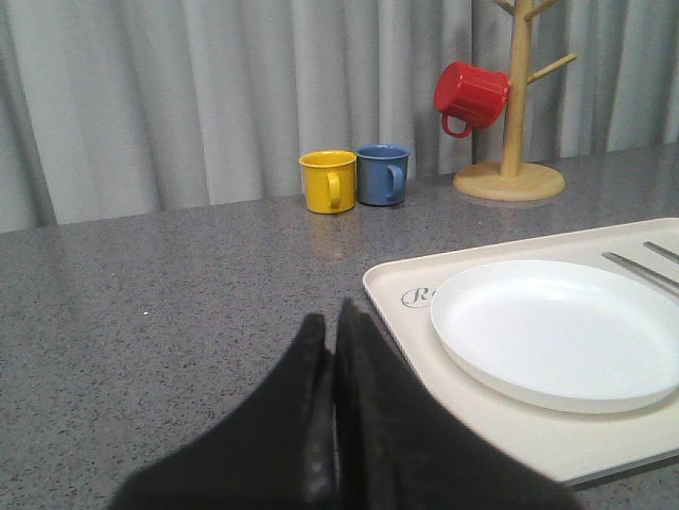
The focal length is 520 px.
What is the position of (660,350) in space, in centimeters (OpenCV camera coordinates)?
(22.7, 8.4, 37.2)

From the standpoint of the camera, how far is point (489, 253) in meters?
0.538

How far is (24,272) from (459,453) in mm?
624

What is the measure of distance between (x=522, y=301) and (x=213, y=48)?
49.2 centimetres

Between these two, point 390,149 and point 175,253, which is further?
point 390,149

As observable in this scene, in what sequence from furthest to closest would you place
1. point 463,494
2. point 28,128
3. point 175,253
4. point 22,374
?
point 28,128, point 175,253, point 22,374, point 463,494

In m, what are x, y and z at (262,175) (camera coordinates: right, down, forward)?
(-0.114, -0.082, 0.764)

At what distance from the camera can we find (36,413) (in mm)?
360

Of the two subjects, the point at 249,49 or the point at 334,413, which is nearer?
the point at 334,413

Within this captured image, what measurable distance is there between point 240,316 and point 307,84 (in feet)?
1.258

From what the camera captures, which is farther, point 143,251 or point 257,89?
point 257,89

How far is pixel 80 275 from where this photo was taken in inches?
22.02

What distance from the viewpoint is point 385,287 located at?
49.5 centimetres

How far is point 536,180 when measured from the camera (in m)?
0.735

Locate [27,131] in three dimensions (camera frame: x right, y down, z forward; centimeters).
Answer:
(-39.9, -12.7, 66.8)

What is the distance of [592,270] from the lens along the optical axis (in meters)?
0.458

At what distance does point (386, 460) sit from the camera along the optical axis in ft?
0.213

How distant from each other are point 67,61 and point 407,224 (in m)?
0.460

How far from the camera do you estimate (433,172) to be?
0.830 meters

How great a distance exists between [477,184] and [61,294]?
531 millimetres

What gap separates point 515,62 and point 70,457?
0.645 metres

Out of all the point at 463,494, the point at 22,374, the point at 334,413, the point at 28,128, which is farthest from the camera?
the point at 28,128

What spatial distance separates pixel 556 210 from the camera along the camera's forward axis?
652mm
